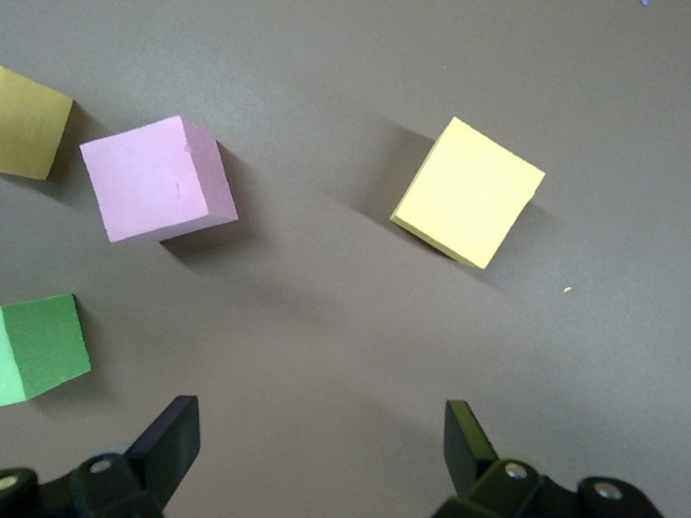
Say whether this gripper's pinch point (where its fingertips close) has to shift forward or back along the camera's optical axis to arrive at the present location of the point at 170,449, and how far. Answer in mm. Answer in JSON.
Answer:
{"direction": "back", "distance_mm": 37}

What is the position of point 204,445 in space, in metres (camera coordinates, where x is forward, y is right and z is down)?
(0.312, -0.108, 0.136)

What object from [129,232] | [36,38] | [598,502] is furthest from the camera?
[36,38]

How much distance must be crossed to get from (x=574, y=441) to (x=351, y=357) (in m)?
0.172

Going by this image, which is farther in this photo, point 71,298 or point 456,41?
point 71,298

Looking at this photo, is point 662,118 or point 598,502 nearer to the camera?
point 598,502

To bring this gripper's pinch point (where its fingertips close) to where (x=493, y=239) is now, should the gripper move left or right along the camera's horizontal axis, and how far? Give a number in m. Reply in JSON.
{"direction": "right", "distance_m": 0.091}

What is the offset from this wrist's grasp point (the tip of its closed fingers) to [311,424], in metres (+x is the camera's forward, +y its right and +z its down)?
(0.142, -0.017, 0.056)

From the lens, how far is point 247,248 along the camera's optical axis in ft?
0.985

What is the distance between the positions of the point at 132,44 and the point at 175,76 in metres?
0.038

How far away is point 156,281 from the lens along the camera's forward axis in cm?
30.5

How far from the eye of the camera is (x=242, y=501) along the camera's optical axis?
1.028ft

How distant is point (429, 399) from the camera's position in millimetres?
301

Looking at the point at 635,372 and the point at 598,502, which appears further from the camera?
the point at 635,372

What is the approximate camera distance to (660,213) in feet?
0.935

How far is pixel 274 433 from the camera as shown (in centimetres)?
30.8

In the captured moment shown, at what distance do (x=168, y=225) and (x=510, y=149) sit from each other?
0.745 feet

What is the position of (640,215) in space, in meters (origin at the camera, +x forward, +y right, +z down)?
(0.286, 0.201, -0.033)

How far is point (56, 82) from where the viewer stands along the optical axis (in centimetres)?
29.9

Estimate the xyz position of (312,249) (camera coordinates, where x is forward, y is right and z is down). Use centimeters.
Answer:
(29.8, -2.6, -1.0)

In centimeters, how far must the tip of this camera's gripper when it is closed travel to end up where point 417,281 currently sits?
15.2

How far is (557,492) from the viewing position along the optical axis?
103mm

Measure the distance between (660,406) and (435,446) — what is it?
16.1cm

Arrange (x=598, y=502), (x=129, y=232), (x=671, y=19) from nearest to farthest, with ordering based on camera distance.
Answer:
(x=598, y=502) < (x=129, y=232) < (x=671, y=19)

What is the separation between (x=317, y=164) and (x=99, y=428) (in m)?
0.258

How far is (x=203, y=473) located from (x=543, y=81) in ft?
1.224

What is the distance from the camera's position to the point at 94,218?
0.999ft
